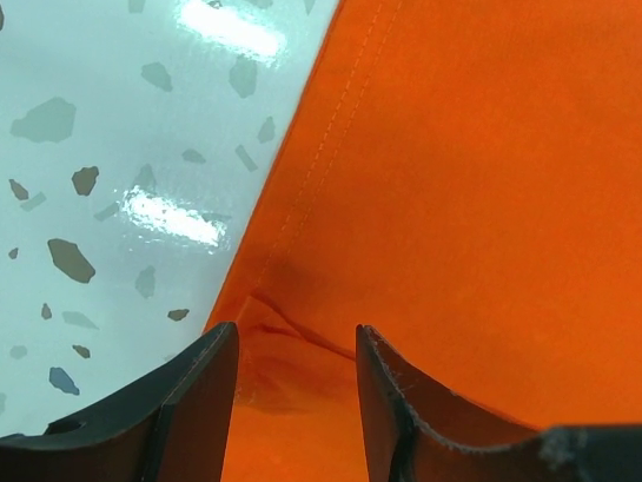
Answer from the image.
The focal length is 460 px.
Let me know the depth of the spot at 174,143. Seen from the camera, the spot at 174,143 lies at a depth of 0.171 m.
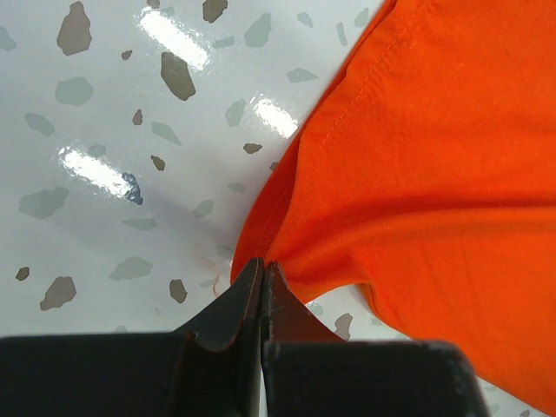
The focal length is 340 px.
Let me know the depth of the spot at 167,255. Seen from the camera, the spot at 167,255 lies at a depth of 0.170 m.
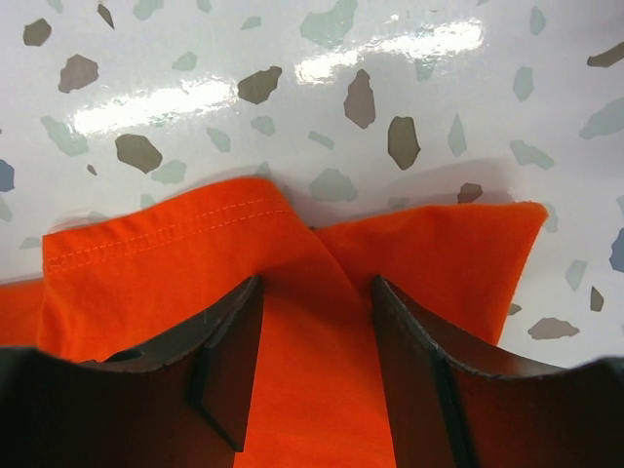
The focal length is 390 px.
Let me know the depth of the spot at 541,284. Seen from the camera, the spot at 541,284 lies at a depth of 0.165 m.
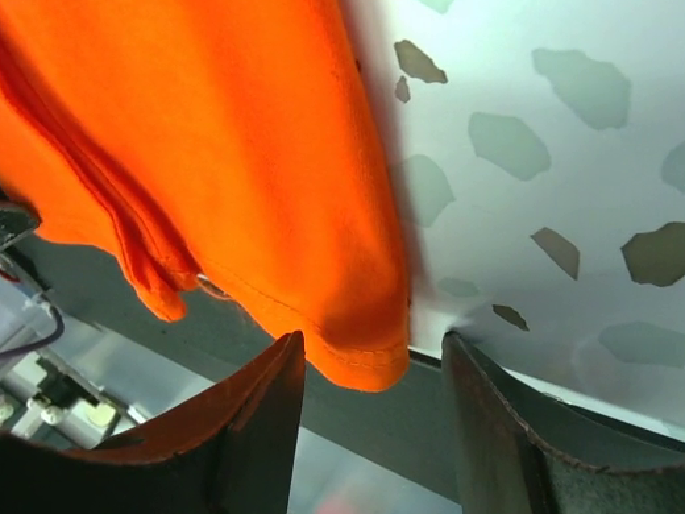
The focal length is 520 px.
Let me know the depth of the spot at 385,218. Seen from the camera, the spot at 385,218 lies at a depth of 0.116 m.
